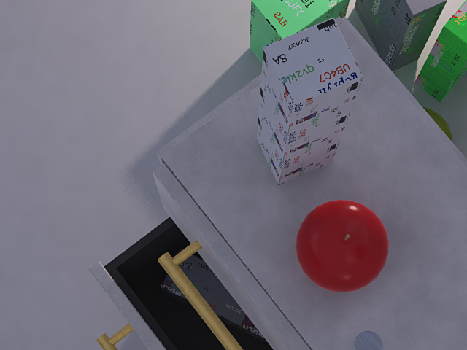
The box at pixel column 306, row 99 has a depth from the camera of 0.627m.
In camera coordinates, the spot at pixel column 395, row 67 has a depth of 1.327m.
The direct distance between the spot at pixel column 257, row 210 and the box at pixel column 306, row 99 works out to 0.209m.
